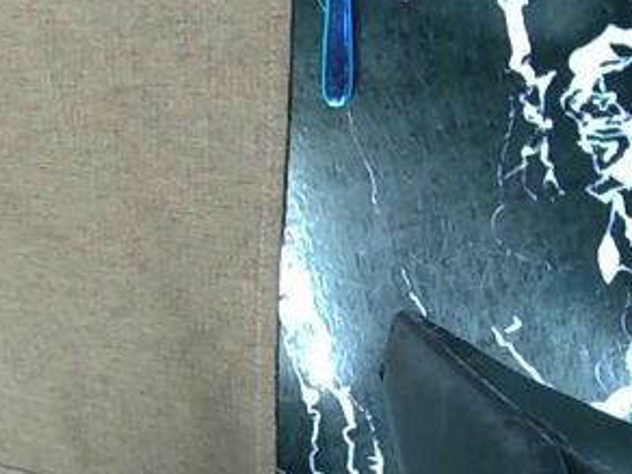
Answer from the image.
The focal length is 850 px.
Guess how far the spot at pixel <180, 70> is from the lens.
337 millimeters
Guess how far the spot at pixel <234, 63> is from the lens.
329 millimeters
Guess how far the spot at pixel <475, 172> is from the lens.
312 millimeters
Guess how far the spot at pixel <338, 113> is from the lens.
322 millimeters
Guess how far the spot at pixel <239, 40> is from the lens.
327 millimeters
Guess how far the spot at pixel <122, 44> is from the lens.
342 millimeters
